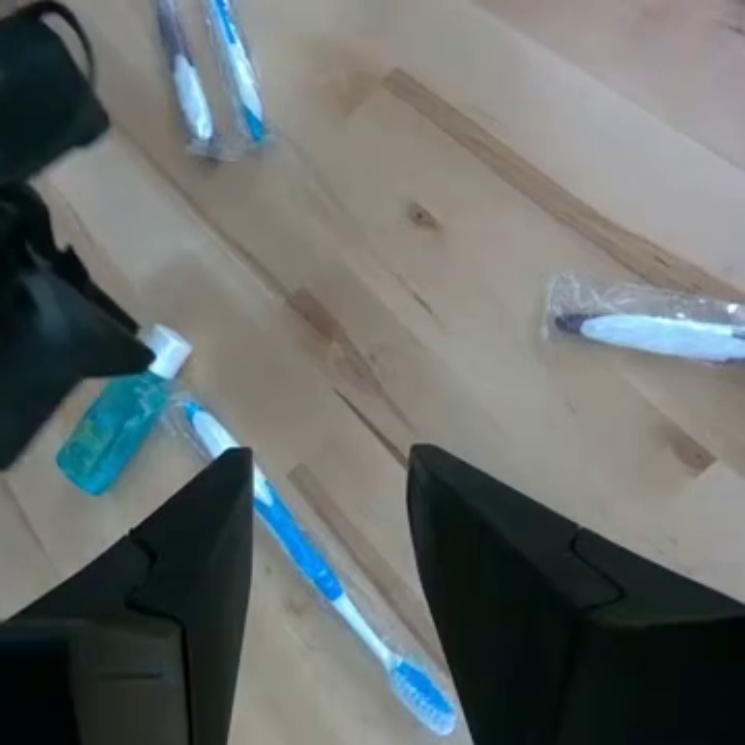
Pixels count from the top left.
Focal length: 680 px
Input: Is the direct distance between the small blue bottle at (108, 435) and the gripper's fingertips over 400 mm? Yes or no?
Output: No
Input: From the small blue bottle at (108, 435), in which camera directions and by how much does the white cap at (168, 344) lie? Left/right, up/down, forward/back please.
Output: Right: 30 mm, up: 45 mm, forward: 1 mm
